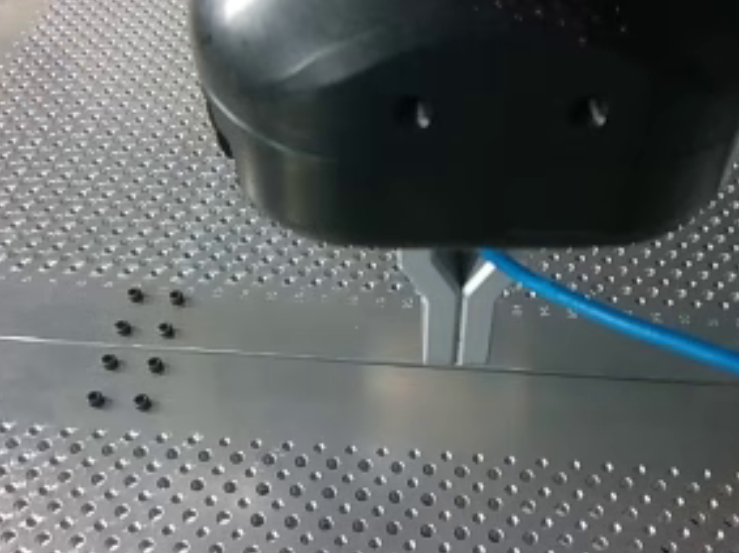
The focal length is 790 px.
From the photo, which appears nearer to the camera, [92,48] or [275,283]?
[275,283]

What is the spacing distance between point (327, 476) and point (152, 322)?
177mm

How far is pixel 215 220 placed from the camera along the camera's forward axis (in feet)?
2.089

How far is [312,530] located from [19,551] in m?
0.166

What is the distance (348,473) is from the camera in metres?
0.483

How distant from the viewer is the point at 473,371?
0.534 meters

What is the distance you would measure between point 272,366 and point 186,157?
23.9cm

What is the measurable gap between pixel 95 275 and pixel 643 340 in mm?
400

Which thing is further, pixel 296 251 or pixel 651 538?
pixel 296 251

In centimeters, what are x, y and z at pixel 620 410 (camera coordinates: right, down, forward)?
(16.4, 8.8, 51.1)

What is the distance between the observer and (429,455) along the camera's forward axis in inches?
19.32

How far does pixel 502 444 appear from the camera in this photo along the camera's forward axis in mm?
495

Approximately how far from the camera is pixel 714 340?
1.806ft

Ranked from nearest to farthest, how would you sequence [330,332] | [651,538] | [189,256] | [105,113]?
[651,538] → [330,332] → [189,256] → [105,113]

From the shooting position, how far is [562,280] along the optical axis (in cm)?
59.1

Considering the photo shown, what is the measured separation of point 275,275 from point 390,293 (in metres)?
0.088

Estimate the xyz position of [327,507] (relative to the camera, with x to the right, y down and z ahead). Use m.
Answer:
(-0.025, 0.137, 0.468)

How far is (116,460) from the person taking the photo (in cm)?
49.2

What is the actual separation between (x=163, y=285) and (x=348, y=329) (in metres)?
0.143

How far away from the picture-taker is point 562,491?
18.60 inches

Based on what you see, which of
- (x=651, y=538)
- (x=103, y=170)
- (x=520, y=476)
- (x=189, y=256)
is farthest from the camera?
(x=103, y=170)

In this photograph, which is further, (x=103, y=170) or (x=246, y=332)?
(x=103, y=170)

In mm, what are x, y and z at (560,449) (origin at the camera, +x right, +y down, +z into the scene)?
(120, 109, 493)
